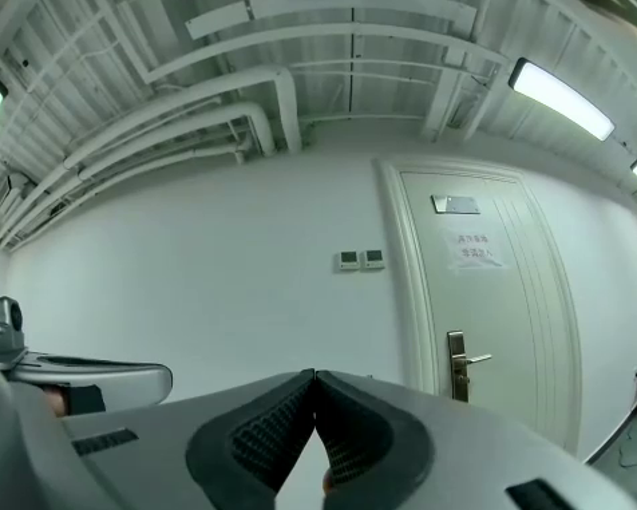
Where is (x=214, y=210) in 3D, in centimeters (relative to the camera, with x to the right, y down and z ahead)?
(-59.6, -26.1, 108.2)

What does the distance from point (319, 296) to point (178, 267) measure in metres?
0.765

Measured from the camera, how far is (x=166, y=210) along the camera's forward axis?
3.690 feet

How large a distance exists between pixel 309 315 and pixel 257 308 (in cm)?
23.1

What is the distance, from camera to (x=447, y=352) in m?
0.716

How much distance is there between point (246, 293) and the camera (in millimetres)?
867

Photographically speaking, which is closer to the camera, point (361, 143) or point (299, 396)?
point (299, 396)

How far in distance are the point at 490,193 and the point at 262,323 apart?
59.81 inches

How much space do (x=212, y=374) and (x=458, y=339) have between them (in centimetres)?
107.0

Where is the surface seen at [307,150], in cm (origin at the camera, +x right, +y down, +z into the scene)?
(-7.1, -68.0, 124.2)

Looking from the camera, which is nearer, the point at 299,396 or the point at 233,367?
the point at 299,396

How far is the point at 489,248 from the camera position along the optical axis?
901 mm

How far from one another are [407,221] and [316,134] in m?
0.886

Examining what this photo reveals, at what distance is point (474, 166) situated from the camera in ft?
3.697

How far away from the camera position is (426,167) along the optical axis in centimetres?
113.5

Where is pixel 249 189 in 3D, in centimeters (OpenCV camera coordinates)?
(-40.1, -38.8, 112.7)

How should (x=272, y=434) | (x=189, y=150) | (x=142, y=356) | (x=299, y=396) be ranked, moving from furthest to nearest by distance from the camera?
(x=189, y=150) → (x=142, y=356) → (x=299, y=396) → (x=272, y=434)

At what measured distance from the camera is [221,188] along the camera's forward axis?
1155mm

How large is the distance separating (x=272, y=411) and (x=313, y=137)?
4.992 feet

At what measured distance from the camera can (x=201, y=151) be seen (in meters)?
1.116

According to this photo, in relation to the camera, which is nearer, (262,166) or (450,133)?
(262,166)

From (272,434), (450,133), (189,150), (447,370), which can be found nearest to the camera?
(272,434)

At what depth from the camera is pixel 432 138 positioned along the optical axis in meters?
1.249
